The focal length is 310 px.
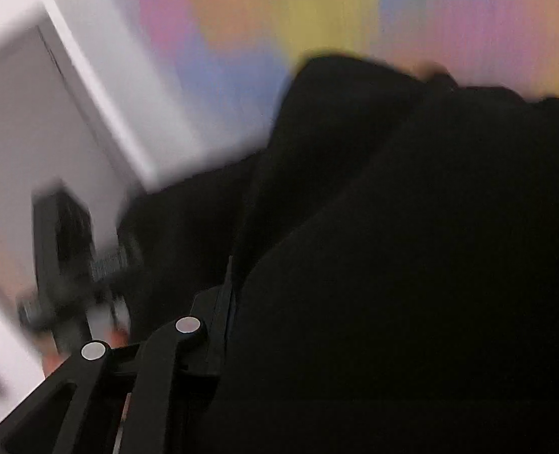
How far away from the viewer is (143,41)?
0.479 meters

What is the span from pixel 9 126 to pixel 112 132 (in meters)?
0.559

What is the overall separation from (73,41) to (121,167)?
2.123 ft

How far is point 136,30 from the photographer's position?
46.3 cm

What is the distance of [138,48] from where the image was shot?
517 mm

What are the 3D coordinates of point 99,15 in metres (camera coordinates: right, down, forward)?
(-0.448, -0.516, 0.546)

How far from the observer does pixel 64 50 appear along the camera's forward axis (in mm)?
1005

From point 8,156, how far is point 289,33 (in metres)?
1.455

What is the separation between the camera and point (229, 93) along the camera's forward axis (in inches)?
16.16

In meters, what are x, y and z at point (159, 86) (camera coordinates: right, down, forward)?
(-0.257, -0.297, 0.582)

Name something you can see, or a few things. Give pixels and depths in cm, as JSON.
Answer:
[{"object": "doorway", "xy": [20, 146], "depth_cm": 101.2}]

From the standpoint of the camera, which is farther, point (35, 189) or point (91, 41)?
point (35, 189)

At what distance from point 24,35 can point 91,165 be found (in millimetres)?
846

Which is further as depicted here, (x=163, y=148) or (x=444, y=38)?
(x=163, y=148)

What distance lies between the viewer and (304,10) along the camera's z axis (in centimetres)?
21.2

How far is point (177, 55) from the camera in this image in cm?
43.4

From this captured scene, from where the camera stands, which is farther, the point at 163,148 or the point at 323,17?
the point at 163,148

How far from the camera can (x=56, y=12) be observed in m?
0.941
